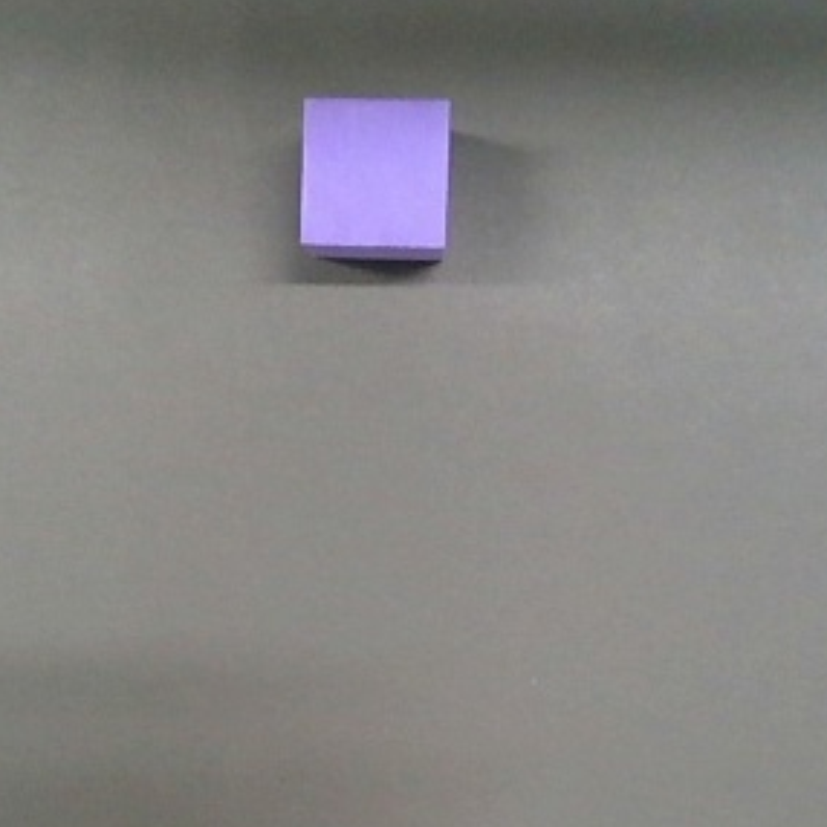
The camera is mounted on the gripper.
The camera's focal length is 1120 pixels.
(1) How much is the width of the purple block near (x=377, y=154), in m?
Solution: approximately 0.060 m
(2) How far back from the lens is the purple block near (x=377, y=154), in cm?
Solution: approximately 46.3 cm
